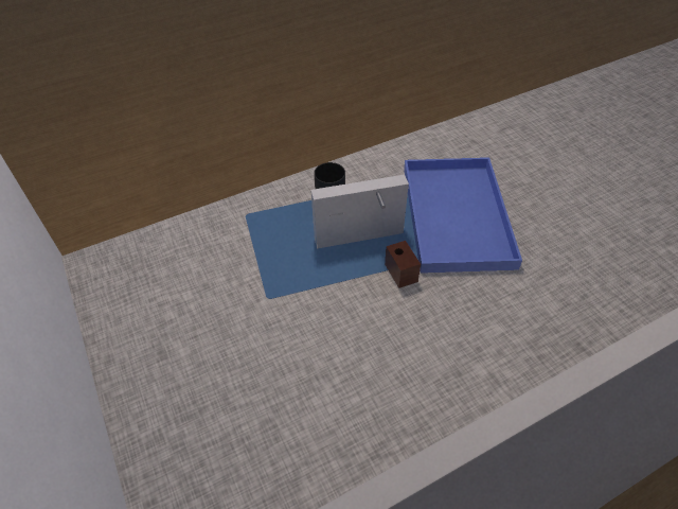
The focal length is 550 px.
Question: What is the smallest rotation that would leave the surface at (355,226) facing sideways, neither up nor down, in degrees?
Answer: roughly 0 deg

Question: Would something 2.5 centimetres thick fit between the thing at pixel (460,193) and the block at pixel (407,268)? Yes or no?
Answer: no

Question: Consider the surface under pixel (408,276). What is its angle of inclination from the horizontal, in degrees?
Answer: roughly 90 deg

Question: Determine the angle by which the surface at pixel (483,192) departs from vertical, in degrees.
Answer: roughly 90 deg

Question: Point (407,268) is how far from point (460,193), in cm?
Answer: roughly 29.7 centimetres

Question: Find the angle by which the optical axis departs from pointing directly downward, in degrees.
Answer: roughly 41 deg

